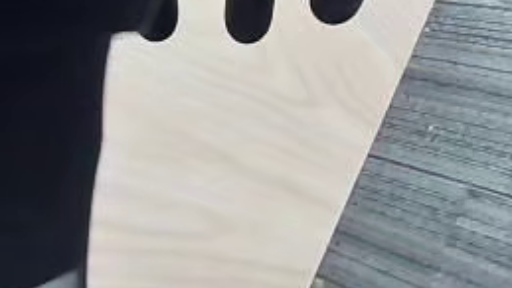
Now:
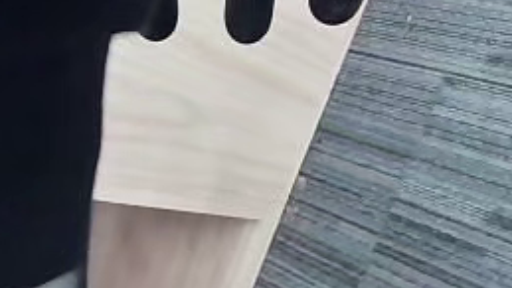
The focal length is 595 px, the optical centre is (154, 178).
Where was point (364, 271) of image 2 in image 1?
out of view
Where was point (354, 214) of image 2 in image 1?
out of view
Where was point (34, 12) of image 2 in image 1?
on the gripper
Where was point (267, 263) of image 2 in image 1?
out of view
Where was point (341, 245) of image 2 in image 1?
out of view
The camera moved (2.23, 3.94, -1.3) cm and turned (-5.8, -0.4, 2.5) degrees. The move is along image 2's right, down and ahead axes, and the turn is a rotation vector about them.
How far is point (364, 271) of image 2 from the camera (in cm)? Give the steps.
Same point in image 1: out of view, so can't triangulate
Depth ≈ 63.4 cm
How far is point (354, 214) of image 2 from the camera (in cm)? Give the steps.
Same point in image 1: out of view, so can't triangulate
Depth ≈ 65.0 cm
